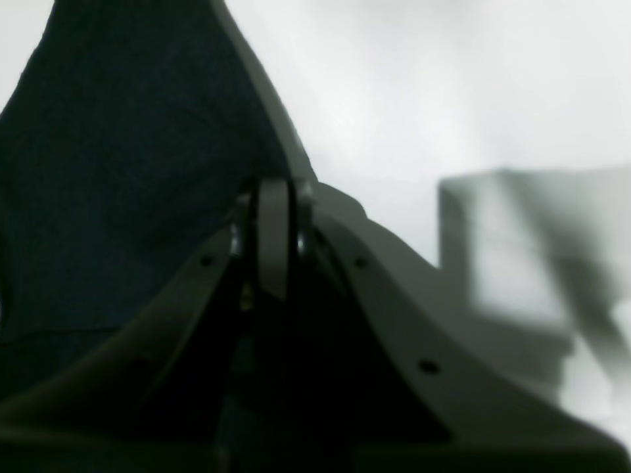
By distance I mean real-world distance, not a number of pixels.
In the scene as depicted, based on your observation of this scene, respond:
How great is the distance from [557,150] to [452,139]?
1.04 inches

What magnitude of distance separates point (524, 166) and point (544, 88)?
0.068 ft

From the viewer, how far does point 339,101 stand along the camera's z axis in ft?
0.389

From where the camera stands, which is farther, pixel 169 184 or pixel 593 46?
pixel 169 184

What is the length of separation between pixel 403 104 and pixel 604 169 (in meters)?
0.055

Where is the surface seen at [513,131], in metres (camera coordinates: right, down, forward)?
(0.054, -0.029, 0.105)

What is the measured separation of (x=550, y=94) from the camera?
102 mm

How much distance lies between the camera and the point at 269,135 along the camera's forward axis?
0.392ft

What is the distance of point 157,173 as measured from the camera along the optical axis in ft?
0.444

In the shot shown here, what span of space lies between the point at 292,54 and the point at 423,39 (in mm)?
41

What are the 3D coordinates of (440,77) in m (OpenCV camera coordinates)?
(0.036, -0.046, 0.109)

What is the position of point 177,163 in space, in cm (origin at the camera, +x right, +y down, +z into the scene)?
(-5.2, -2.8, 13.2)

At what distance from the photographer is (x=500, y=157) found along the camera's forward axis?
0.352ft

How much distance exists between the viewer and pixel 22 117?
14.7 cm

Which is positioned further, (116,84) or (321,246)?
(116,84)

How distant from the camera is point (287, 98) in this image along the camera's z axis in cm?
12.4

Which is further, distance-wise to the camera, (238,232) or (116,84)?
(116,84)

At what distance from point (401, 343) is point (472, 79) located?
0.268 feet

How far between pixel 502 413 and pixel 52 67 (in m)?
0.185

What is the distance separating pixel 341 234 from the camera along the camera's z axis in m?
0.094

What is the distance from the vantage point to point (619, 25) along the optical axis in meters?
0.096
